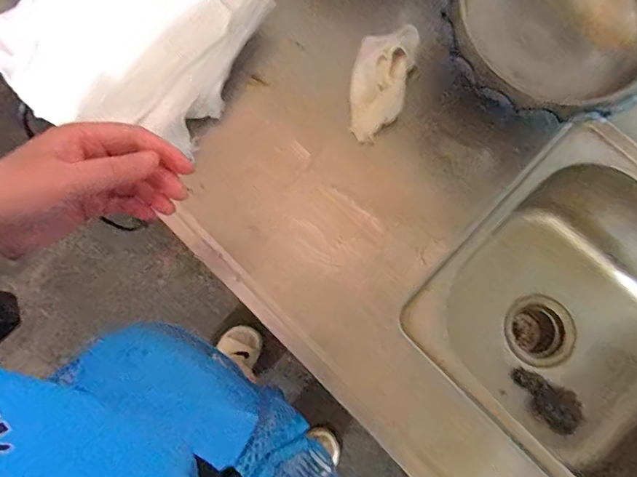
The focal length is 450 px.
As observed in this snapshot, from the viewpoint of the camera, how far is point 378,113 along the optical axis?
0.532 meters

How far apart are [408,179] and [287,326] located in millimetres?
221

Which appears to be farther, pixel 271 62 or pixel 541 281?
pixel 541 281

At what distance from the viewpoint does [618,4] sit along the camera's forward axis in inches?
17.96

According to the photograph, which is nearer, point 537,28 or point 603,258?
point 537,28

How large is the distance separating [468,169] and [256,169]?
0.251m

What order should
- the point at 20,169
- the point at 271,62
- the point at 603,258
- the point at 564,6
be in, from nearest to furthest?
1. the point at 20,169
2. the point at 564,6
3. the point at 271,62
4. the point at 603,258

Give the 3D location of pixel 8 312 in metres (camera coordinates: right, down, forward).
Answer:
(-0.201, 0.048, 0.294)

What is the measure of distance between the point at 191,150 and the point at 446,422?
418 millimetres

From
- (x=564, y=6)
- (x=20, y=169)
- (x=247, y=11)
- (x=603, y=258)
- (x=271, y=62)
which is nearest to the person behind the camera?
(x=20, y=169)

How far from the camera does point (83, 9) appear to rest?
0.540 m

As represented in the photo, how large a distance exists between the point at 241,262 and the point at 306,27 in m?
0.326

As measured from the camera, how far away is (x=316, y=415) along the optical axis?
118.0 cm

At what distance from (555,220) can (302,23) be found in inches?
19.86

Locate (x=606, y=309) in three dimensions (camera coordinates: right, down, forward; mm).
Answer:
(448, 110, 706)

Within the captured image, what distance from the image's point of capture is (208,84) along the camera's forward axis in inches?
20.10

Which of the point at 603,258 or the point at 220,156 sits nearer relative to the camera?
the point at 220,156

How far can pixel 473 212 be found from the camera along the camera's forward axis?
0.523 metres

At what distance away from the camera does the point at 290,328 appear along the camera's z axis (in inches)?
20.12

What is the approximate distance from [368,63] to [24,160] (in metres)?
0.377

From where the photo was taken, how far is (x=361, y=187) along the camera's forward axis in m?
0.533

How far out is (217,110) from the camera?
0.534 meters

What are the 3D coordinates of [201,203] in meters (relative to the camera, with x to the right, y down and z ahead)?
(-0.129, -0.039, 0.502)
